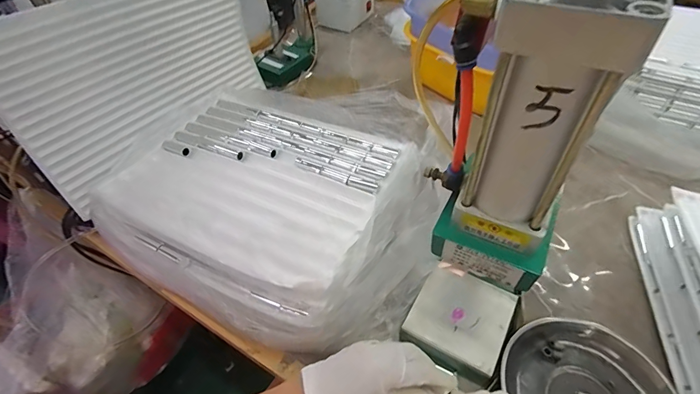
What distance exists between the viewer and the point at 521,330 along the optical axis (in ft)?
1.627

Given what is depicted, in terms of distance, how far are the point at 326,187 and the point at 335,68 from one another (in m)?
0.601

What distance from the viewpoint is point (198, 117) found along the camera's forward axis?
0.711 meters

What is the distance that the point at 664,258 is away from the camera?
546 millimetres

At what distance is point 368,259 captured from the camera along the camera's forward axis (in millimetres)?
466

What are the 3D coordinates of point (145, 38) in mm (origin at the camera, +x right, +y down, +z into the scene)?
(-384, -297, 686)

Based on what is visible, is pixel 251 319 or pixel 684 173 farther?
pixel 684 173

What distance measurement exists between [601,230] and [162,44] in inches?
35.02

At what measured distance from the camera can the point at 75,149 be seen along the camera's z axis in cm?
62.6

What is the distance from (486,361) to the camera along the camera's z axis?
45.7cm

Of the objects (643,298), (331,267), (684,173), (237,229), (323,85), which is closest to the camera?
(331,267)

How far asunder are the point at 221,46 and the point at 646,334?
95.3 centimetres

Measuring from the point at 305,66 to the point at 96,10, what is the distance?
0.528 m

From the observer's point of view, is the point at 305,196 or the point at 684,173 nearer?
the point at 305,196

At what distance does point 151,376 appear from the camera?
0.984 meters

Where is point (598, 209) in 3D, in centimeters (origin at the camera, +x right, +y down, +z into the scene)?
(45.2, 2.3, 66.3)

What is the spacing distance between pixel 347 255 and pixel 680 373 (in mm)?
446

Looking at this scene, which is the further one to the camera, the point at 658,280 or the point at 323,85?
the point at 323,85

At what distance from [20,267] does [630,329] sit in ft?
3.604

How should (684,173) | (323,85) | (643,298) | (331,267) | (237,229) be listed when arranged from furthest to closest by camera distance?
1. (323,85)
2. (684,173)
3. (643,298)
4. (237,229)
5. (331,267)

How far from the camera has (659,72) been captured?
757 mm

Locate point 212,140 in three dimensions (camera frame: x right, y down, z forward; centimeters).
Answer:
(-25.0, -10.2, 66.3)

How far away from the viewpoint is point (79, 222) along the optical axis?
0.681 metres
